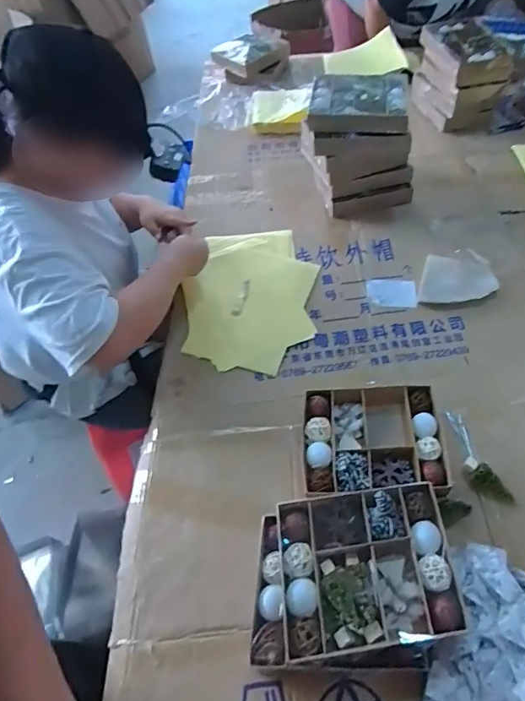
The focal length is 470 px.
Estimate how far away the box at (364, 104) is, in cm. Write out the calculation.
Opposite edges: (309, 104), (409, 104)
Actual size ~ 21.2 cm
Size in pixels = 409 - 309 = 100 px
Depth = focal length * actual size / size in pixels = 470 * 21.2 / 100 = 99.6 cm
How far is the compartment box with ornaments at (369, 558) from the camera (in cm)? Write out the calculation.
Opposite edges: (370, 490), (369, 660)
Actual size ~ 20.9 cm
Size in pixels = sqrt((370 - 369)**2 + (660 - 490)**2) = 170 px
Depth = focal length * actual size / size in pixels = 470 * 20.9 / 170 = 57.8 cm
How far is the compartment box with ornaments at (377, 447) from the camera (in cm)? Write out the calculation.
Opposite edges: (303, 441), (442, 441)
Actual size ~ 21.5 cm
Size in pixels = 442 - 303 = 139 px
Depth = focal length * actual size / size in pixels = 470 * 21.5 / 139 = 72.7 cm
